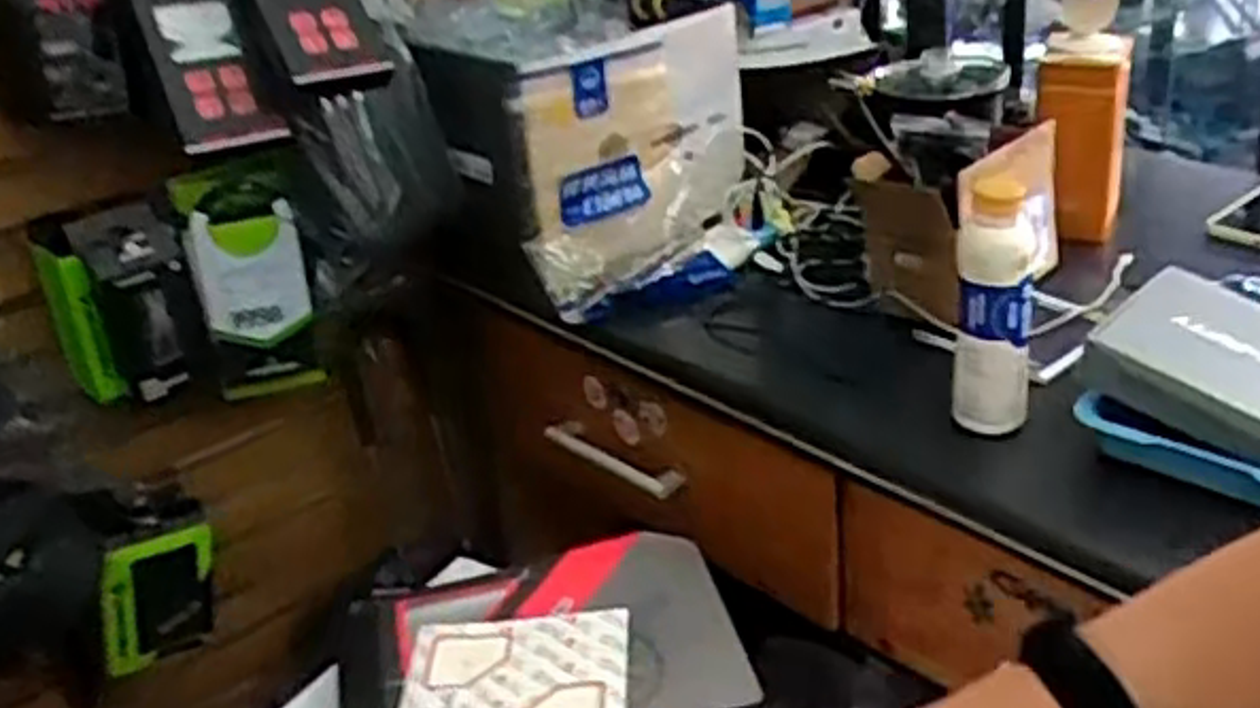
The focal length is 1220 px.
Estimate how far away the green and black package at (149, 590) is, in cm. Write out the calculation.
Edge pixels: (204, 520), (107, 676)
Actual span ≈ 18.0 cm
Span in pixels = √((204 − 107)² + (676 − 520)²) = 184 px
Distance = focal length × actual span ÷ span in pixels = 1220 × 18.0 ÷ 184 = 119.3 cm
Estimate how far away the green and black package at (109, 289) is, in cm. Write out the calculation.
Edge pixels: (93, 211), (153, 403)
Actual span ≈ 18.8 cm
Span in pixels = √((153 − 93)² + (403 − 211)²) = 201 px
Distance = focal length × actual span ÷ span in pixels = 1220 × 18.8 ÷ 201 = 114.1 cm
